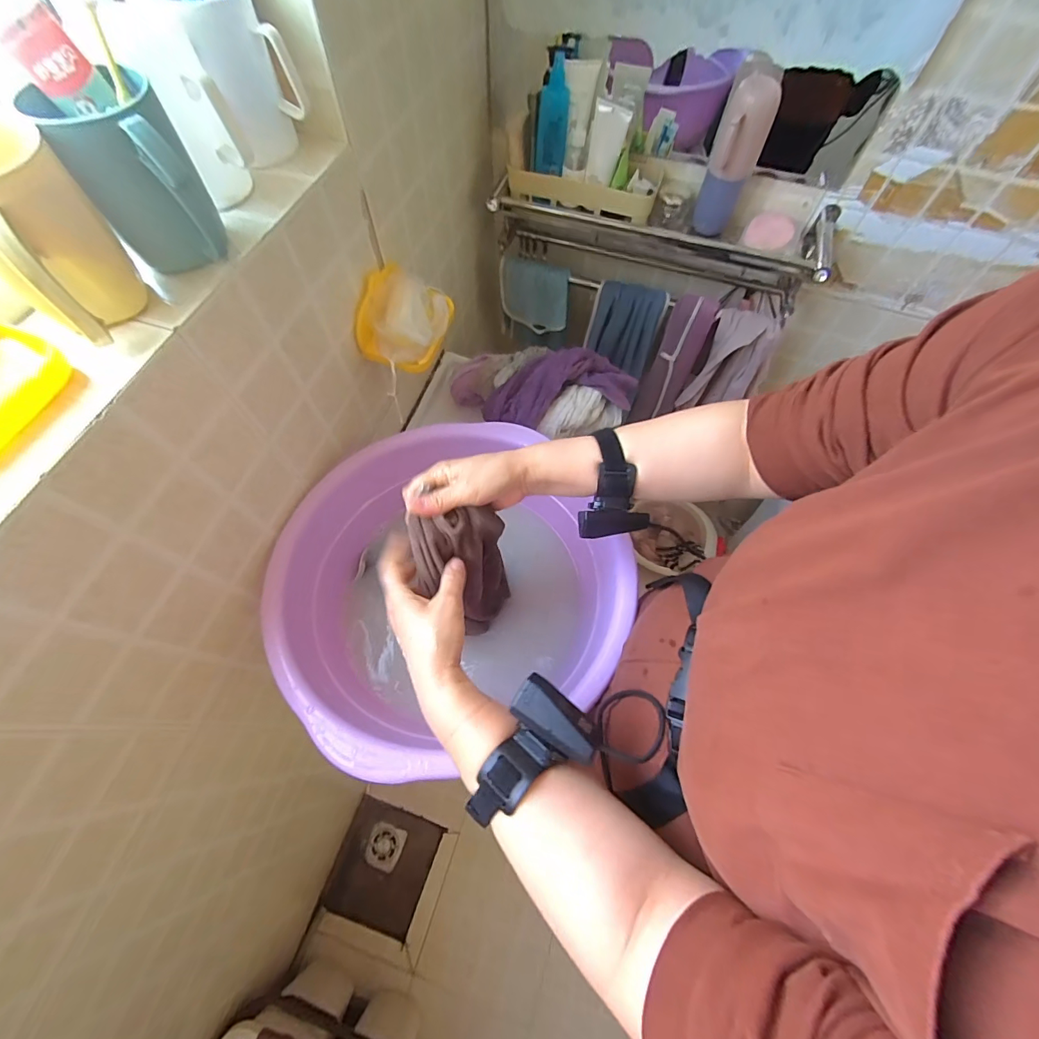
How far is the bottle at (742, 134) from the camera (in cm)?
68.7
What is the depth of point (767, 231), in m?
0.727
